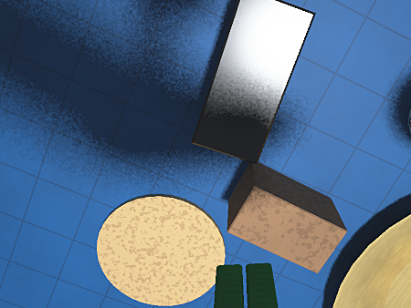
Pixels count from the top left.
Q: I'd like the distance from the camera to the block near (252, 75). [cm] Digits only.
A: 19.3
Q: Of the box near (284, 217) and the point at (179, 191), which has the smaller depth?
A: box near (284, 217)
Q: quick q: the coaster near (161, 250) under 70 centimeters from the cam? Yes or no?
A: Yes.
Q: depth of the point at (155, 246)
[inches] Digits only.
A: 10.9
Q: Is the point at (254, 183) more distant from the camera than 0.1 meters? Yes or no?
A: Yes.
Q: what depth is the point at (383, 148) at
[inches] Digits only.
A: 9.5
